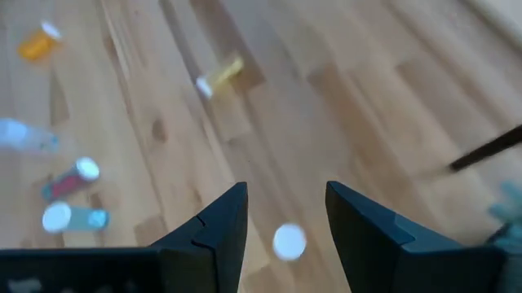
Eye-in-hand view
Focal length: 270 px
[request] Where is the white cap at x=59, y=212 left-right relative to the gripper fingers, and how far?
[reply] left 21.9 centimetres
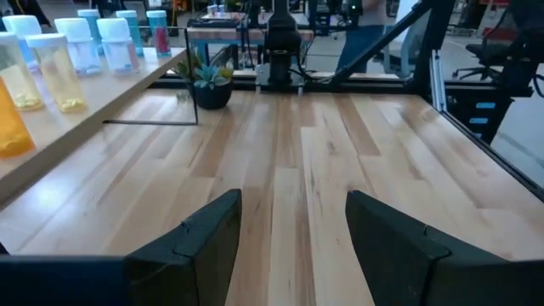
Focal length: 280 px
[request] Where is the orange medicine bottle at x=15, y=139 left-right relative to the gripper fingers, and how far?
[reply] left 18.3 centimetres
